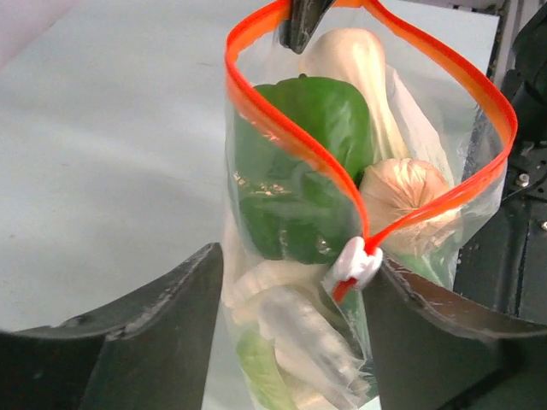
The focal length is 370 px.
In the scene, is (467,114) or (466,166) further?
(467,114)

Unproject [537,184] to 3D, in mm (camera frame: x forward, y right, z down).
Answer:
(374, 282, -22)

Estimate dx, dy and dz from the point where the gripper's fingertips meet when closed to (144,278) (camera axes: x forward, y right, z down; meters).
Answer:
(0.240, -0.141, 0.058)

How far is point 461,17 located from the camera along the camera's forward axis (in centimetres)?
55.2

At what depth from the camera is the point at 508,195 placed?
377 mm

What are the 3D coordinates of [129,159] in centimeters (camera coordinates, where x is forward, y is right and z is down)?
(47.6, -18.2, -5.8)

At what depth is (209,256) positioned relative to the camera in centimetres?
12.5

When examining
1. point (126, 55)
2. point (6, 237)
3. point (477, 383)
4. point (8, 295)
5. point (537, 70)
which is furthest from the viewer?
point (126, 55)

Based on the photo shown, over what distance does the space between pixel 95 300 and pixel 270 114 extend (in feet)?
1.112

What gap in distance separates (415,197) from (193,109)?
0.418 metres

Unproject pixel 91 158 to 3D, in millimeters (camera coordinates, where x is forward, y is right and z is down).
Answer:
(484, -234, -60)

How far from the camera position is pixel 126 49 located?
1.955 ft

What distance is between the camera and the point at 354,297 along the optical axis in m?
0.128

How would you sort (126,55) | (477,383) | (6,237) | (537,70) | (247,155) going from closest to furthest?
(477,383), (247,155), (537,70), (6,237), (126,55)

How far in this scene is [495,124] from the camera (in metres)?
0.177

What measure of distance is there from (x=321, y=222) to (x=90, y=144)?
45.3 cm

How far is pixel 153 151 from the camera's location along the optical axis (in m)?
0.479

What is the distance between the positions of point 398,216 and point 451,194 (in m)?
0.022

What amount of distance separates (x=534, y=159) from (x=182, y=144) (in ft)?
1.376

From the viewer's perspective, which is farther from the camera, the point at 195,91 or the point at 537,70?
the point at 195,91

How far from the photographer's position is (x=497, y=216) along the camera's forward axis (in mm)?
376

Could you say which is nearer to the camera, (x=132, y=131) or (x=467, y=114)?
(x=467, y=114)

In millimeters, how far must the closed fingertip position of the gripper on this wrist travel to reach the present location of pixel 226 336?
231

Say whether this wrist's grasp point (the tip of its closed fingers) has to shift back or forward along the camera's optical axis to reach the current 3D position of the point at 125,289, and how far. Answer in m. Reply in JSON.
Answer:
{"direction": "forward", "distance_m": 0.236}

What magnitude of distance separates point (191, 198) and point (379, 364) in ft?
1.154

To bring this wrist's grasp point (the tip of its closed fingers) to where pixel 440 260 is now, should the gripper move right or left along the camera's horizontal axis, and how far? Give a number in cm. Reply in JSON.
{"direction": "right", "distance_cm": 6.3}

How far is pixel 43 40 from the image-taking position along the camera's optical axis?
24.86 inches
